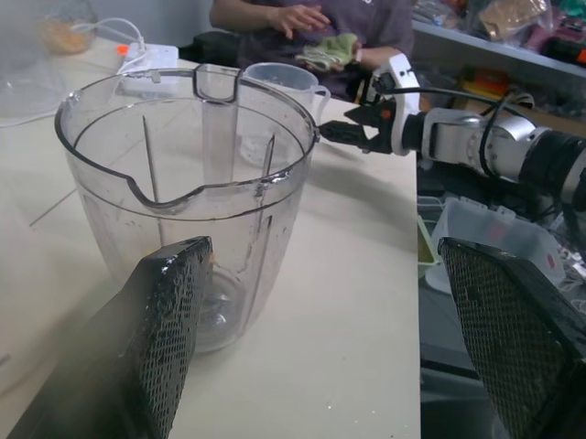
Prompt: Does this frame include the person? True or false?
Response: true

